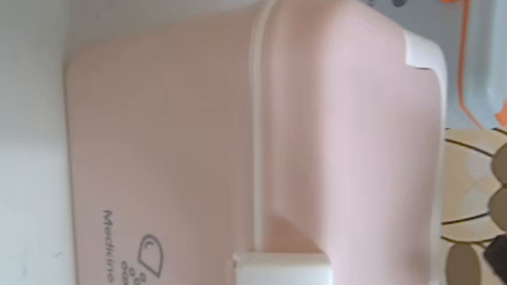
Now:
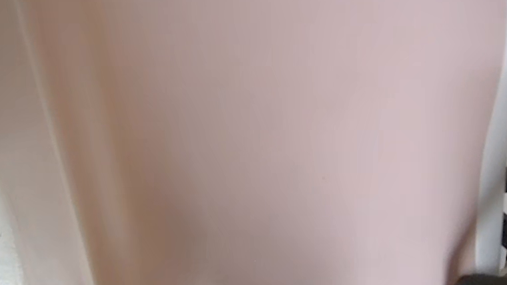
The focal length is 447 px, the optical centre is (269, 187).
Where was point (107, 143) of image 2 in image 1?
[301, 142]
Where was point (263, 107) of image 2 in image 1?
[364, 137]
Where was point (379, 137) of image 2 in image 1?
[399, 168]
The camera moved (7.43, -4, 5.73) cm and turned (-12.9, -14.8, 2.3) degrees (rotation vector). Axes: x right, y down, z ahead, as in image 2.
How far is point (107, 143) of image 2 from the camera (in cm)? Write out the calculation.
In image 1: (301, 142)
Lens distortion: small
With the camera's turn undone = (301, 142) rotated by (12.9, 14.8, -2.3) degrees = (423, 26)
Parallax in x = 423 - 107 = 316 px
Pixels from centre = 423 - 269 = 154 px
Depth = (focal length * move right - pixels from centre * move ahead) / parallax = (447 * 7.43 - 154 * 5.73) / 316 = (3321.21 - 882.42) / 316 = 2438.79 / 316 = 7.7 cm
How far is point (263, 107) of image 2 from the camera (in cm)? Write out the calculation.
In image 1: (364, 137)
Lens distortion: small
With the camera's turn undone = (364, 137) rotated by (12.9, 14.8, -2.3) degrees = (500, 12)
Parallax in x = 500 - 263 = 237 px
Pixels from centre = 500 - 269 = 231 px
Depth = (focal length * move right - pixels from centre * move ahead) / parallax = (447 * 7.43 - 231 * 5.73) / 237 = (3321.21 - 1323.63) / 237 = 1997.58 / 237 = 8.4 cm
